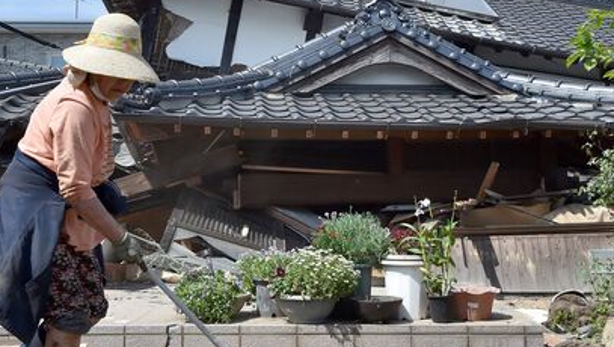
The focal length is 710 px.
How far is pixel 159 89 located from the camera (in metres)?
7.28

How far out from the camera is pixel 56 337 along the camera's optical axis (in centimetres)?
340

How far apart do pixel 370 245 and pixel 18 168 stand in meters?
2.89

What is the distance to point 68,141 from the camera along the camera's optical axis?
3271 millimetres

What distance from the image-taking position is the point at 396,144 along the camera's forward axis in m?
8.34

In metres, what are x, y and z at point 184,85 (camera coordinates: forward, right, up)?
(7.60, -1.32, 0.95)

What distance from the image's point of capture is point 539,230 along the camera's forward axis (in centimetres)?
783

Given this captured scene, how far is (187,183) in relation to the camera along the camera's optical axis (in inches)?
317

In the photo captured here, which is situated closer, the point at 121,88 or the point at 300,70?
the point at 121,88

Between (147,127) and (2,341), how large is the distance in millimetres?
2948

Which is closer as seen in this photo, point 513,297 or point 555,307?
point 555,307

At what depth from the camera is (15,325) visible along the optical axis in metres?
3.26

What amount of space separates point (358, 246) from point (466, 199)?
10.6ft

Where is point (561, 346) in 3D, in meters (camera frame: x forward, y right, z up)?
(5.36, 1.89, -1.28)

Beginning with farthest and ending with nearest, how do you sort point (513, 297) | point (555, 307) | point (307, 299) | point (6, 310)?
point (513, 297) → point (555, 307) → point (307, 299) → point (6, 310)

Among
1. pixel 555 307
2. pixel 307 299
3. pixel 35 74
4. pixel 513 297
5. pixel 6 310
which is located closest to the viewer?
pixel 6 310

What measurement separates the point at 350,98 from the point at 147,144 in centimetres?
246

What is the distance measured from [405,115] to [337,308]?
9.89 feet

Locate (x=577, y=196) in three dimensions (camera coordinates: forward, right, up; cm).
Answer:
(842, 312, -27)

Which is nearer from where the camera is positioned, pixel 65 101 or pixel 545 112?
pixel 65 101

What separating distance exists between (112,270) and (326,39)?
4169 millimetres

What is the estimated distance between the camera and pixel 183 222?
7.91 meters

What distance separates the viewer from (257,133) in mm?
7533
